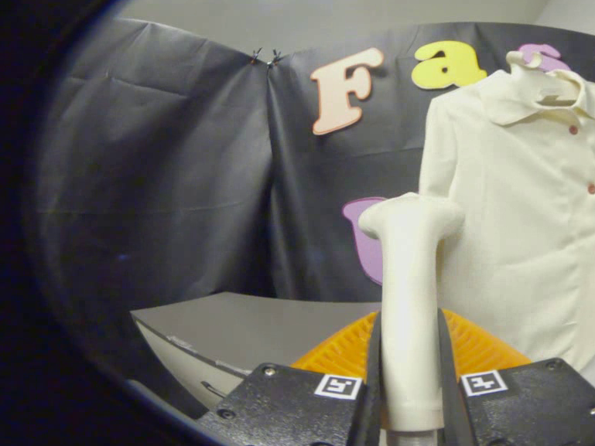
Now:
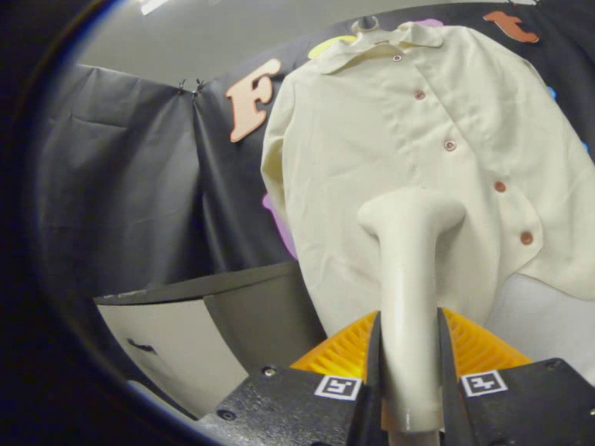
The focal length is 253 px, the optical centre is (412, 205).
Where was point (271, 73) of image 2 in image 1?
[371, 65]
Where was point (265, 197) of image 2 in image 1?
[350, 205]
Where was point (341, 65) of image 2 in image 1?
[516, 118]
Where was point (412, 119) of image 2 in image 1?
[581, 214]
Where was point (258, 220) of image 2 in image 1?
[331, 226]
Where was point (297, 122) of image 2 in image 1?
[466, 181]
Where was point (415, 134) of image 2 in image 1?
[583, 232]
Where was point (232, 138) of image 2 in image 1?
[315, 130]
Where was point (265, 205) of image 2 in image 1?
[345, 214]
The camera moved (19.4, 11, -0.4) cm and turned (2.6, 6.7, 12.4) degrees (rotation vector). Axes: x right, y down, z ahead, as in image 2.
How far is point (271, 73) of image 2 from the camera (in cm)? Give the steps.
Match in image 1: (371, 65)
Lens distortion: too large to triangulate
Estimated depth ~ 69.9 cm
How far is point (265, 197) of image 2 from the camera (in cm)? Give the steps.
Match in image 1: (350, 205)
Lens distortion: too large to triangulate
Estimated depth ~ 68.6 cm
